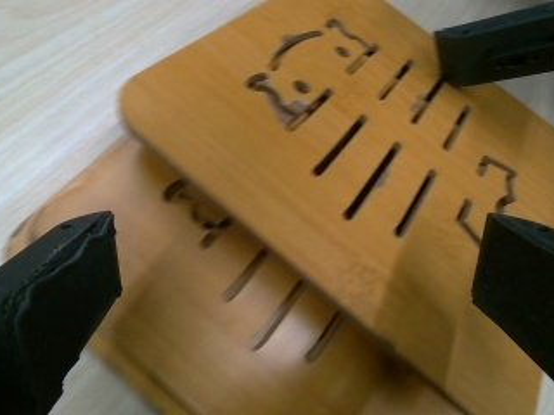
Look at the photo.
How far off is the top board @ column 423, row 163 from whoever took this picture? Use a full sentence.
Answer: In this image, the depth of the top board @ column 423, row 163 is roughly 133 millimetres.
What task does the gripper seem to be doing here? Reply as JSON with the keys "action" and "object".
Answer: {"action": "handling or stacking", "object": "wooden boards with cut-out slots"}
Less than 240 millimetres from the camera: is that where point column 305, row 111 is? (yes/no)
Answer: yes
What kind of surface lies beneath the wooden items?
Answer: A pale, light wood-grain surface
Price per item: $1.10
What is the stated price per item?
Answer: $1.10
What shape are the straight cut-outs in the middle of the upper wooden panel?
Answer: Long, narrow slots
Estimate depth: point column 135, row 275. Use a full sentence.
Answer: The picture puts point column 135, row 275 at a depth of 109 millimetres.
